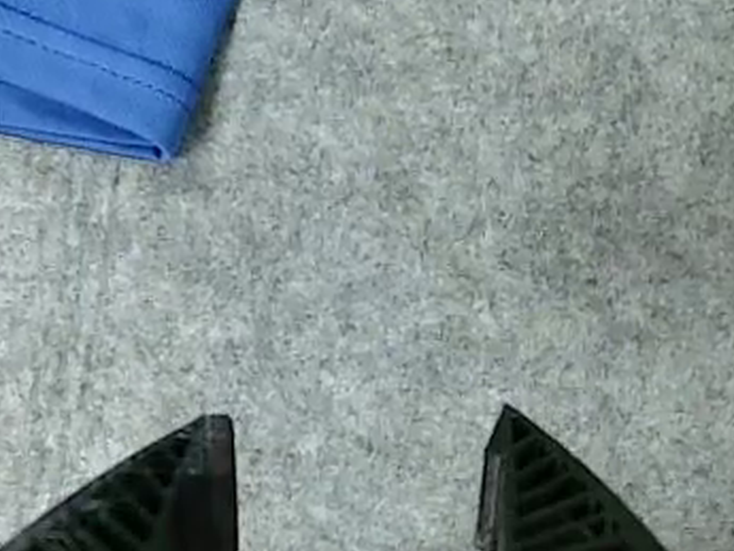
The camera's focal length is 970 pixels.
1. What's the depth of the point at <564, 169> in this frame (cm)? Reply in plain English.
The estimated depth of the point at <564, 169> from the camera is 23.3 cm.
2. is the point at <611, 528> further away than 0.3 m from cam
No.
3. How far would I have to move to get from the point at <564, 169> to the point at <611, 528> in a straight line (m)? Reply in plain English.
Measured point to point, the point at <564, 169> and the point at <611, 528> are 0.141 m apart.
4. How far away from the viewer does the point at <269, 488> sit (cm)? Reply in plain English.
The point at <269, 488> appears at a camera distance of 24.0 cm.
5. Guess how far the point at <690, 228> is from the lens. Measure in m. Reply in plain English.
Measured from the camera, the point at <690, 228> is 0.235 m away.
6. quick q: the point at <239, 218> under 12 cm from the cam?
No.
